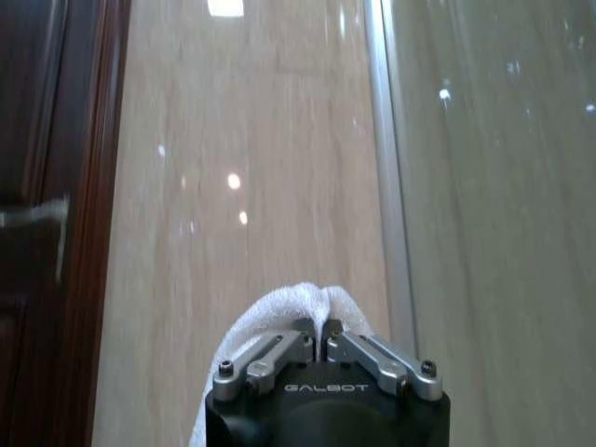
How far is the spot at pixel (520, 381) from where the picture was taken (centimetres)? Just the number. 58.8
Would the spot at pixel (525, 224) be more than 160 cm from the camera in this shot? No
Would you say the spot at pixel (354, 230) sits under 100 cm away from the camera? Yes
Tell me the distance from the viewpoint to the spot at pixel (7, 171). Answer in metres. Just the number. 0.639
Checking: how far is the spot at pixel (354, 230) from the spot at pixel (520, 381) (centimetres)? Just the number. 39.2
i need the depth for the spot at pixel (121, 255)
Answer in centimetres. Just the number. 53.7
